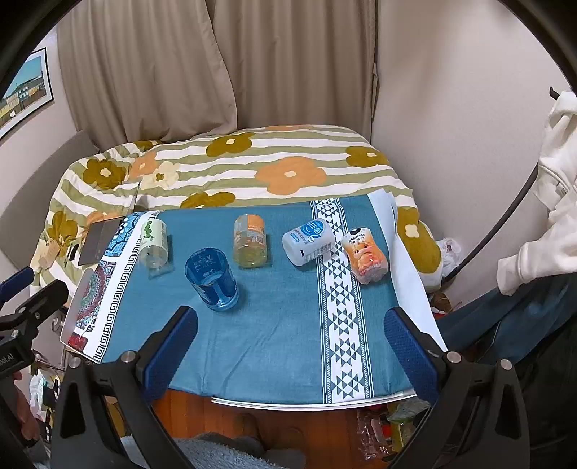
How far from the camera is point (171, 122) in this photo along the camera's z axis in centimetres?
120.5

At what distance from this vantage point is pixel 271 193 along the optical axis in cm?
82.2

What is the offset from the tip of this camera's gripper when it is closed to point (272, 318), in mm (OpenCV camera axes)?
(-27, 74, 201)

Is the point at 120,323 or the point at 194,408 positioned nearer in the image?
the point at 120,323

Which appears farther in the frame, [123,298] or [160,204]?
[160,204]

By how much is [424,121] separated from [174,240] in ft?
3.526

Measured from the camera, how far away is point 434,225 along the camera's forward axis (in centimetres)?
82.4

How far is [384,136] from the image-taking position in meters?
1.147

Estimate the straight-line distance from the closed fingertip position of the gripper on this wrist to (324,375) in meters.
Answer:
0.205

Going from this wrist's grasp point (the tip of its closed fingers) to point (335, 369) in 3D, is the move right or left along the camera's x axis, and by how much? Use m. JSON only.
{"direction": "right", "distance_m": 0.065}

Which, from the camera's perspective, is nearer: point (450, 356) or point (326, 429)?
point (450, 356)

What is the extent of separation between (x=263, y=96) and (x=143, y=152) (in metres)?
0.921

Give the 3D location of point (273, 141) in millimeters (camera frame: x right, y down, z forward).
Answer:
(-82, -554, 1075)

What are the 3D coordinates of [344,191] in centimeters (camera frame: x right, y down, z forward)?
(21.1, -20.8, 79.7)

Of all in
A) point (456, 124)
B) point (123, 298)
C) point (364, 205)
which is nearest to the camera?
point (123, 298)

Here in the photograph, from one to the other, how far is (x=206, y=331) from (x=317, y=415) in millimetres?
798

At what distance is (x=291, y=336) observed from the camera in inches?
12.20

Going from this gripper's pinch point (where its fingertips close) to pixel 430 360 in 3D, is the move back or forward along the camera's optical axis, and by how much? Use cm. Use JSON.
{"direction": "back", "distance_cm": 6.6}

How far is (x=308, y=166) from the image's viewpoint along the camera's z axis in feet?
3.044

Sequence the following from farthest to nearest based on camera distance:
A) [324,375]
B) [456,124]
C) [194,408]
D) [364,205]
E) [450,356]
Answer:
[194,408] > [456,124] > [364,205] > [324,375] > [450,356]

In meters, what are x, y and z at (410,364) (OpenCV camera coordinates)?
(0.053, 0.052, 0.076)

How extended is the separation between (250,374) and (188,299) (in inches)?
6.67

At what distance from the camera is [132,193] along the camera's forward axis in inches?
35.48

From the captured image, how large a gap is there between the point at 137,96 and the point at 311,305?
1658 mm

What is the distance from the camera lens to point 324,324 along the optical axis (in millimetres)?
319

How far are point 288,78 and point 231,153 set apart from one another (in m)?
0.657

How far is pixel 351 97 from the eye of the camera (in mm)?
1215
